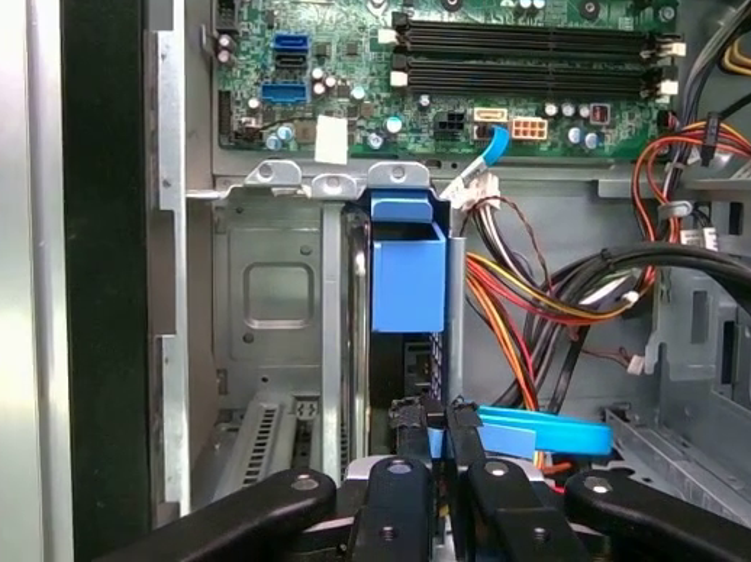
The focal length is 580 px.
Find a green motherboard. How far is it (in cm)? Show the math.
Position in the image: (408, 3)
Opposite edges: (216, 13), (676, 13)
Size in pixels = 676 − 216 = 460 px
Actual size ≈ 24.0 cm
Distance from the camera = focal length × actual size / size in pixels = 580 × 24.0 / 460 = 30.3 cm
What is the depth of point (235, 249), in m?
0.306
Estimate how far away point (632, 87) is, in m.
0.303
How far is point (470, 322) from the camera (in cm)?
32.0
